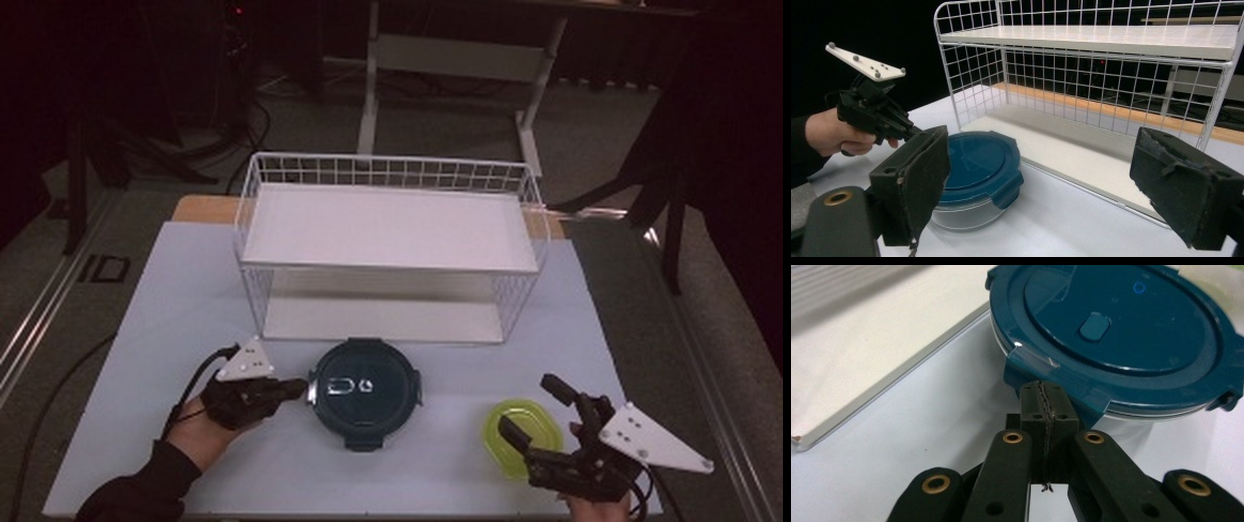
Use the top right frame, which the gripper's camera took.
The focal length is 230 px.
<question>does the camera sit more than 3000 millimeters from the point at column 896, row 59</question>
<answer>No.</answer>
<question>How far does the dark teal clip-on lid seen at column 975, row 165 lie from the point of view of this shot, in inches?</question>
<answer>Roughly 11.2 inches.</answer>
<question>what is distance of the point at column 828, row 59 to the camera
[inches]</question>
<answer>Maybe 36.3 inches.</answer>
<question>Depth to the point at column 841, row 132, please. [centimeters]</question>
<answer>It's roughly 32.1 centimeters from the lens.</answer>
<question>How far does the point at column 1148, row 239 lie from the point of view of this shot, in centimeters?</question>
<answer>The depth is 25.5 centimeters.</answer>
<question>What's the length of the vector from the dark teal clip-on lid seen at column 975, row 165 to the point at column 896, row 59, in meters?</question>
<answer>approx 1.058 meters</answer>
